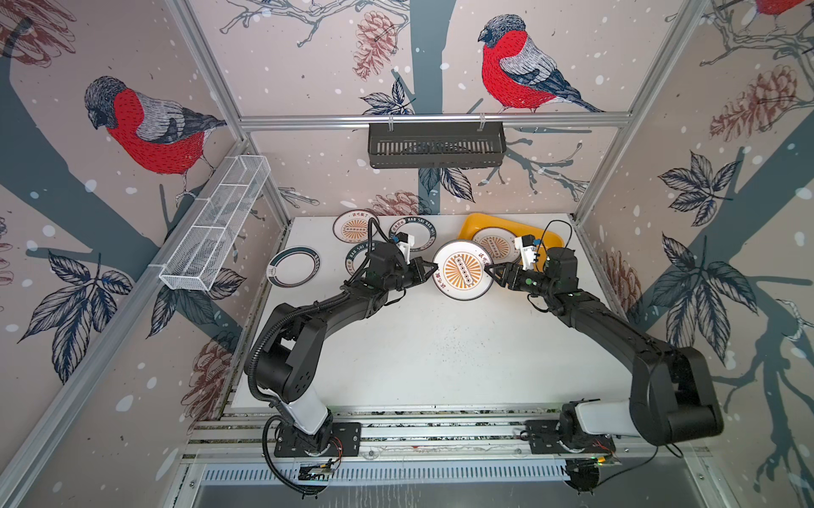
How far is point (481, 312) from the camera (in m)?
0.963
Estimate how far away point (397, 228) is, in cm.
118.7
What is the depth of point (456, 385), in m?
0.836
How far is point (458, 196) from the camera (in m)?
1.208
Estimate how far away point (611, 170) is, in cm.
105.9
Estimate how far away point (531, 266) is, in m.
0.789
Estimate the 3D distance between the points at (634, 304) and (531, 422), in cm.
50.9
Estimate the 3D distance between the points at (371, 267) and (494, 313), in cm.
45.4
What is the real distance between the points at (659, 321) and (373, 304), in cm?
79.9
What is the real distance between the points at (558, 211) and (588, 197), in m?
0.117
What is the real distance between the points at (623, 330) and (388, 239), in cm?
54.4
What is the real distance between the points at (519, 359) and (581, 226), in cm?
68.1
